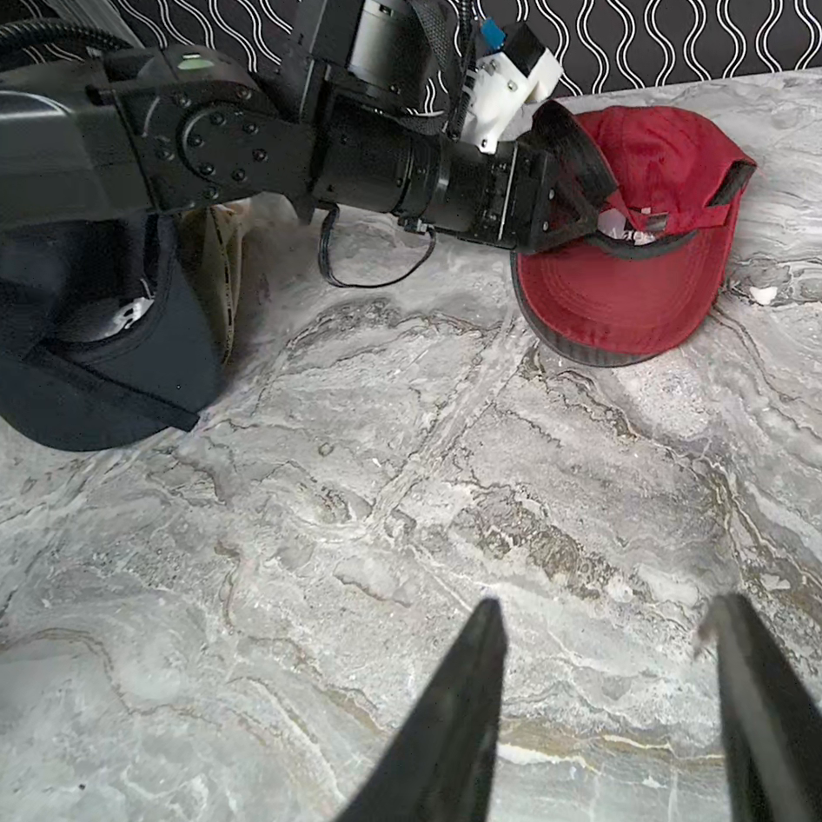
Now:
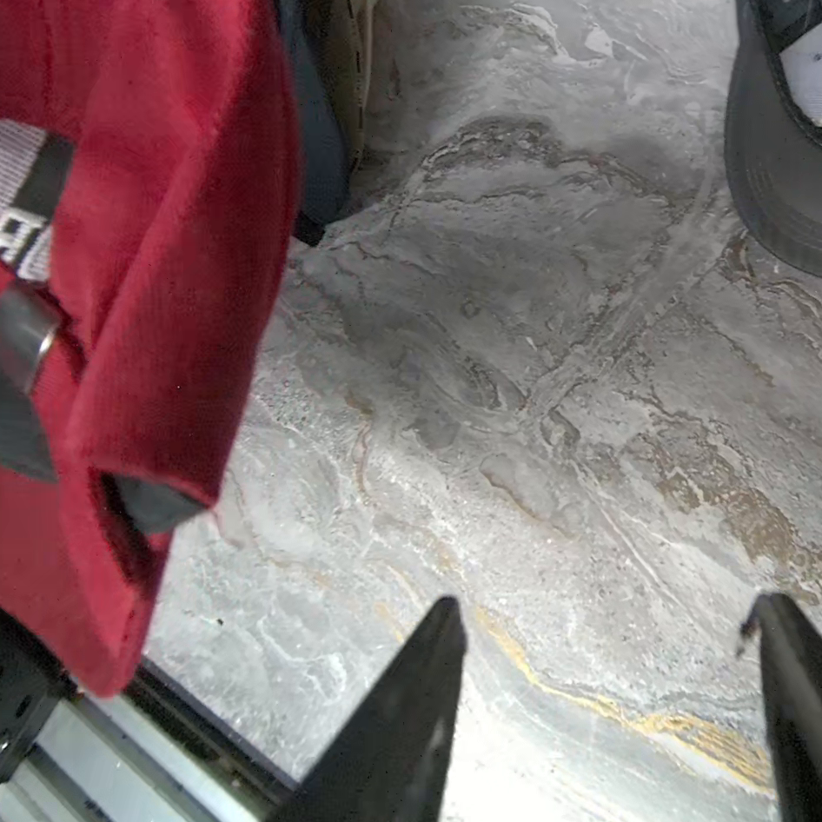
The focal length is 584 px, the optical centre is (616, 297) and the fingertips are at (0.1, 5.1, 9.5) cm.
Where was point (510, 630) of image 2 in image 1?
[358, 700]
